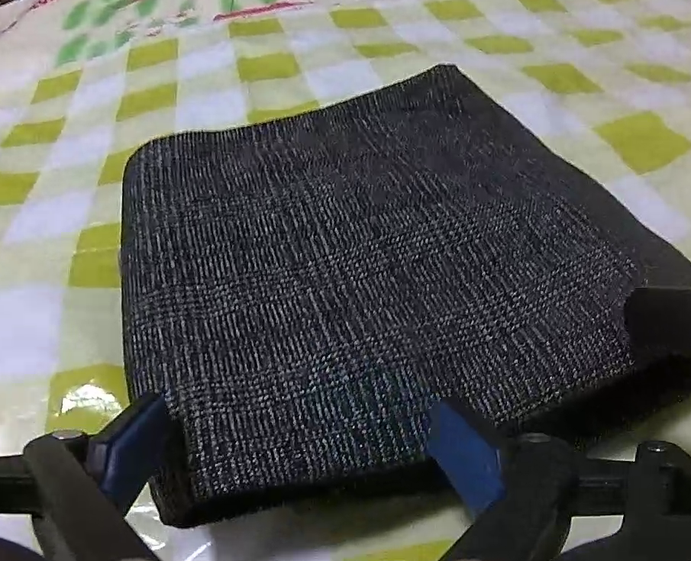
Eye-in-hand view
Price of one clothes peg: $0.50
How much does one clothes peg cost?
One clothes peg costs $0.50.
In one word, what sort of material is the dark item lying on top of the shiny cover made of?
Fabric
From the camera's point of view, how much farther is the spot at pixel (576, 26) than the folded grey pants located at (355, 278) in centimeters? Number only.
31.9
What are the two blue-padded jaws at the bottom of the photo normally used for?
Gripping and picking things up
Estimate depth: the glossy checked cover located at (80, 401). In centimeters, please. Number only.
21.7
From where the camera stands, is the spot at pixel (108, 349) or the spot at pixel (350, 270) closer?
spot at pixel (350, 270)
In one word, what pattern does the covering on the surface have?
Checked
